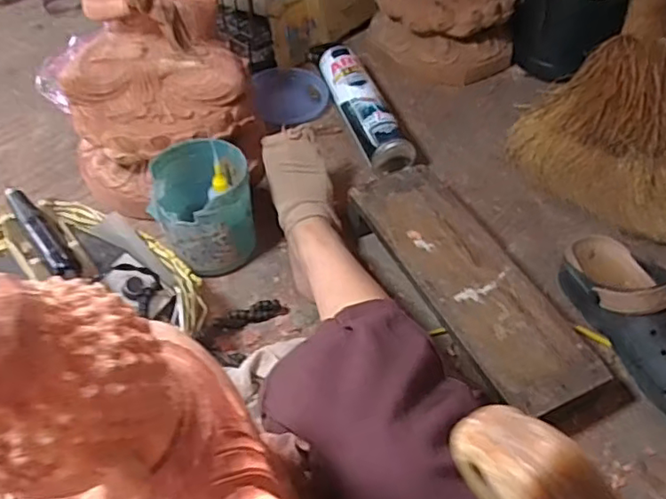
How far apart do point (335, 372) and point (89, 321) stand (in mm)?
226

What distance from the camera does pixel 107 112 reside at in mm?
686

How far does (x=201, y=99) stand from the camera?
0.693 metres

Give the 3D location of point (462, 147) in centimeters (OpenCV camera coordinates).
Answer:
(18.6, -14.6, 83.9)

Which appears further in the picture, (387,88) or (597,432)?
(387,88)

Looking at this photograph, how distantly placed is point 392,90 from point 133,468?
81.3 cm

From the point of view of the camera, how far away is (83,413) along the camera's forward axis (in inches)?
6.57

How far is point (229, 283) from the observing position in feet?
2.243

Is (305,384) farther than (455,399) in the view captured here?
Yes

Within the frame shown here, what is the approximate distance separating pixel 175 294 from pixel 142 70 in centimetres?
27.1

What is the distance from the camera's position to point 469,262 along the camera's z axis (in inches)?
24.71

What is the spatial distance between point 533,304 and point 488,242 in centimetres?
8.8

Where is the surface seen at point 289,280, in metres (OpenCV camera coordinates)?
(-0.051, 0.036, 0.685)

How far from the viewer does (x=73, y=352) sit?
17.0 centimetres

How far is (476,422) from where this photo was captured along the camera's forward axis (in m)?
0.185

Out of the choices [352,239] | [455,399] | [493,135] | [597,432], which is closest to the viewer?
[455,399]

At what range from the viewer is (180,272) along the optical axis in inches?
23.51

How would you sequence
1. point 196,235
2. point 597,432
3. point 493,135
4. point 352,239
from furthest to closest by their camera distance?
point 493,135 → point 352,239 → point 196,235 → point 597,432

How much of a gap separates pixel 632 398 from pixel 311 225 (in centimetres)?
36.7

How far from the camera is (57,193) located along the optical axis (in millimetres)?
779

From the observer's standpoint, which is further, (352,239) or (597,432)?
(352,239)

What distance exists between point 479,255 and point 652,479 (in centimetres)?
26.2

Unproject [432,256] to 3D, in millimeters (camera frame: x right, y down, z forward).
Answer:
(109, 7, 633)
